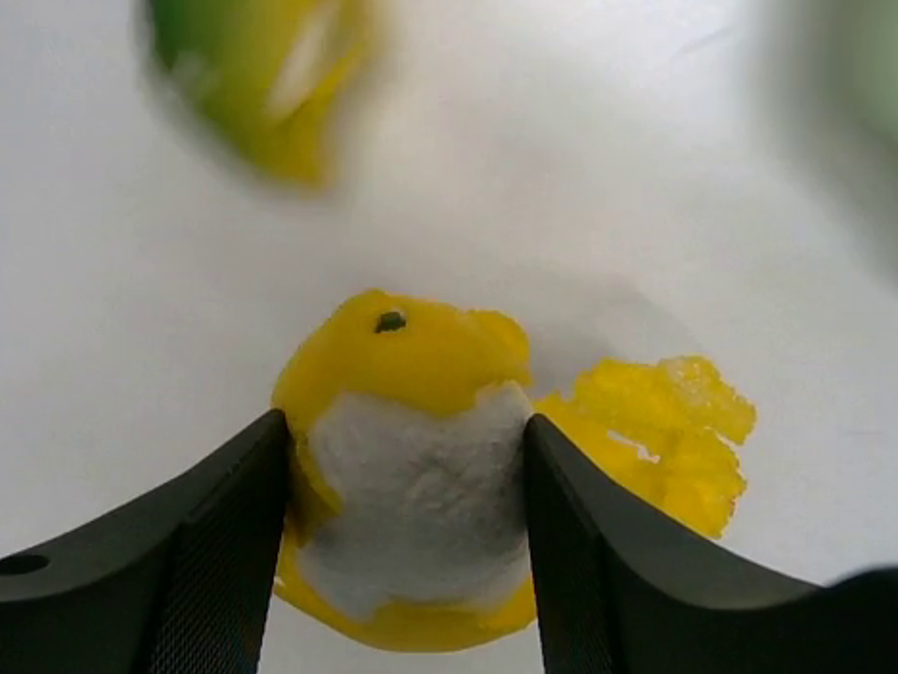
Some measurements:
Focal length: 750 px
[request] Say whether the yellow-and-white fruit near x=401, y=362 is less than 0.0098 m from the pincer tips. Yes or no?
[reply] No.
